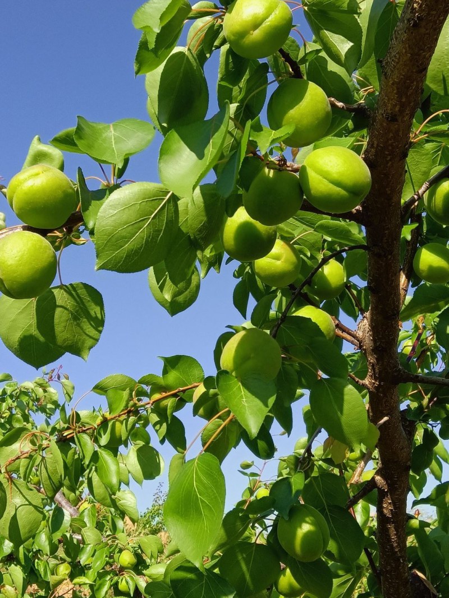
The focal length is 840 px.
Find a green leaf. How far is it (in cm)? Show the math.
Location: (196, 506)
Edge pixels: (189, 560), (203, 453)
Size in pixels = sqrt((203 - 189)^2 + (560 - 453)^2) = 108 px
Actual size ≈ 6.4 cm
Distance from the camera = focal length * actual size / size in pixels = 840 * 6.4 / 108 = 49.8 cm
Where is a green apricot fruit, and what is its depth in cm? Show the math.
Location: (334, 179)
Edge pixels: (301, 166), (368, 191)
Size in pixels = sqrt((368 - 301)^2 + (191 - 166)^2) = 72 px
Actual size ≈ 4.3 cm
Distance from the camera = focal length * actual size / size in pixels = 840 * 4.3 / 72 = 50.2 cm
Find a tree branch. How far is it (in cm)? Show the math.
Location: (308, 282)
Edge pixels: (271, 335), (361, 244)
Size in pixels = sqrt((361 - 271)^2 + (335 - 244)^2) = 128 px
Actual size ≈ 9.3 cm
Distance from the camera = focal length * actual size / size in pixels = 840 * 9.3 / 128 = 61.0 cm
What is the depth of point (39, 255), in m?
0.50
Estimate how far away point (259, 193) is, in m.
0.49
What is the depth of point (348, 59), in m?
0.54
